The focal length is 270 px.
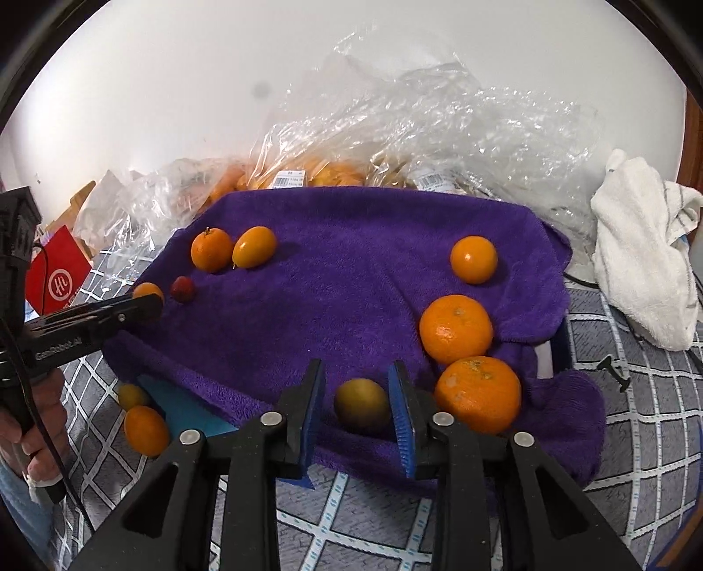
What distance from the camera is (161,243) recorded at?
0.932 ft

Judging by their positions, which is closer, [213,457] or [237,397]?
[213,457]

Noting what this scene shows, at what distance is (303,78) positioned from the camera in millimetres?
260

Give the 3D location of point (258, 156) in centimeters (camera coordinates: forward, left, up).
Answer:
(33.0, 14.1, 20.3)

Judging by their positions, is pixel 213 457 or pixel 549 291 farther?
pixel 549 291

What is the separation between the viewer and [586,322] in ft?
0.47

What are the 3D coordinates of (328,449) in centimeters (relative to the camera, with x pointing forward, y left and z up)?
(9.4, 1.1, -5.9)

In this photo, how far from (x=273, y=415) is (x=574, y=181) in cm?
35.6

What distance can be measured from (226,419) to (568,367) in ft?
0.60

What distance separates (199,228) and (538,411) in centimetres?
32.3

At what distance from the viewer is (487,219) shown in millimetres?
199

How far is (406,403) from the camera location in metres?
0.09

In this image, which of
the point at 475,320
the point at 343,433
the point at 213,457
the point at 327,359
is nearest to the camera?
the point at 213,457

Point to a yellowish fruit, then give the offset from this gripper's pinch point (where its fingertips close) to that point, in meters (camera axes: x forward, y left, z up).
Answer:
(360,406), offset (-0.022, -0.001, -0.009)

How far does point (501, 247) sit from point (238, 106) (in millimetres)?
437

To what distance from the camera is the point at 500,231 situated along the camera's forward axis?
19.4 centimetres

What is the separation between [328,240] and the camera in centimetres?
23.7

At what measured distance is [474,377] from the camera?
105 millimetres
